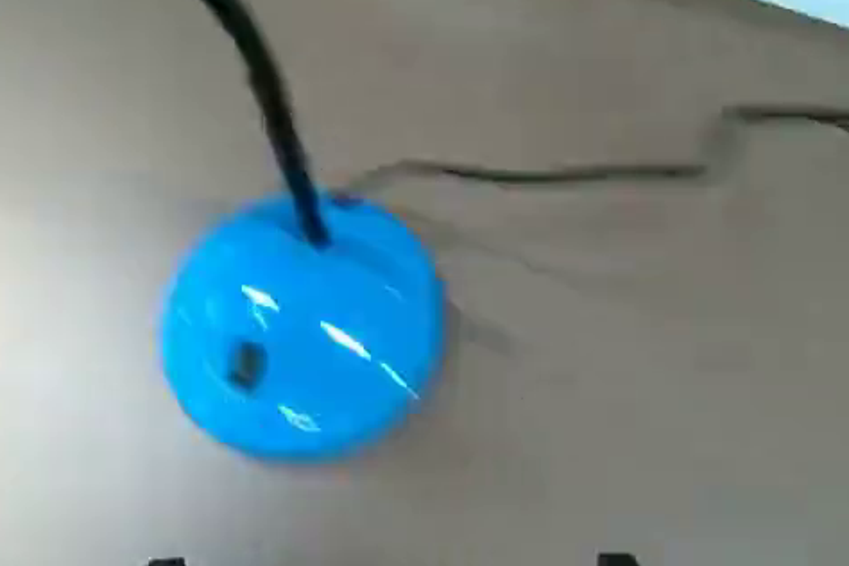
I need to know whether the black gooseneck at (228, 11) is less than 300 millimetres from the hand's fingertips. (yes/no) Yes
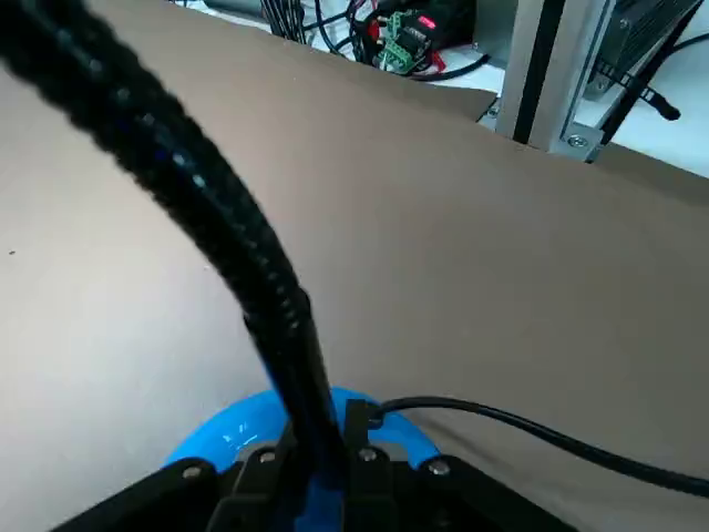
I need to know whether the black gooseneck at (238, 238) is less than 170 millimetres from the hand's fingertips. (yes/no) Yes
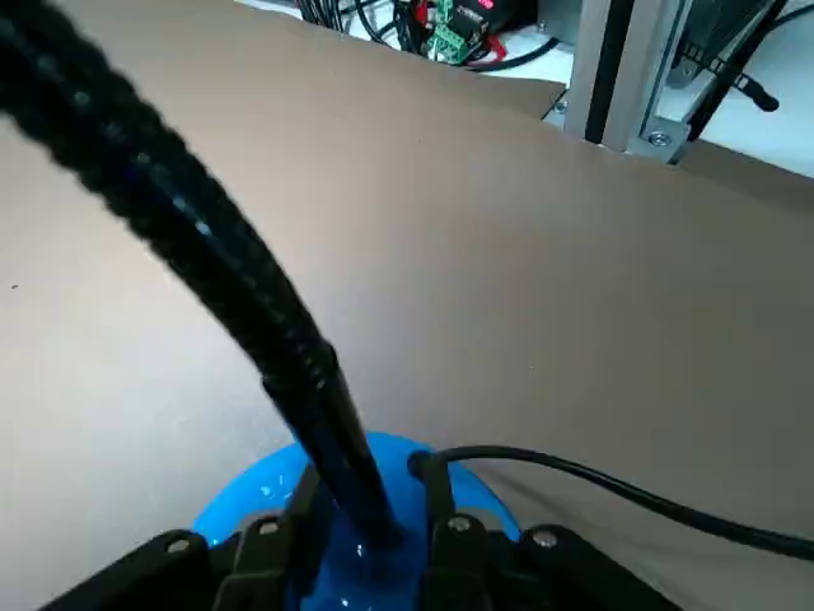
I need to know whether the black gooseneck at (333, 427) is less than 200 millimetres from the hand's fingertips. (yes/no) Yes
